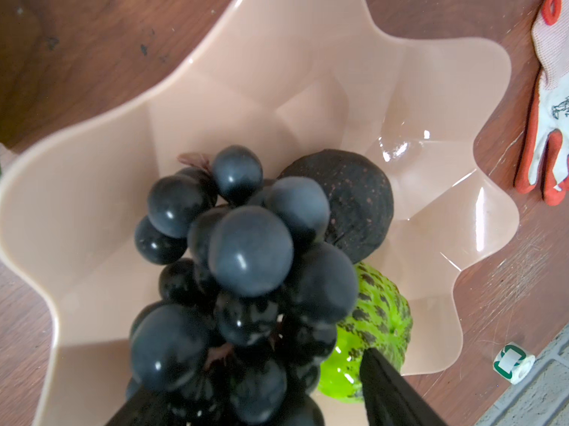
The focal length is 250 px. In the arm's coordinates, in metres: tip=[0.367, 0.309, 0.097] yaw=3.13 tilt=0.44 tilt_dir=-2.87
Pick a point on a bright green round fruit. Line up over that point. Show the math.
Bright green round fruit: pixel (373, 324)
Where the gripper would land: (280, 366)
Offset right in the picture ≈ 0.058 m
Offset up in the picture ≈ -0.010 m (measured in the arm's xy plane; from this camera angle, the point appears above the landing spot)
Picture right, in the arm's axes = (cos(yaw), sin(yaw)) = (cos(3.13), sin(3.13)) = (-1.000, 0.012)
Picture up, in the arm's axes = (-sin(yaw), cos(yaw)) = (-0.012, -1.000)
Move = offset right × picture right + offset up × picture up = 0.058 × (-1.000, 0.012) + (-0.010) × (-0.012, -1.000) = (-0.058, 0.011) m
Target = tip + move = (0.367, 0.309) + (-0.058, 0.011) = (0.309, 0.320) m
Length of the move = √((-0.058)² + 0.011²) = 0.059 m
Already lined up (within 0.02 m)? 0.059 ≥ 0.02, so no
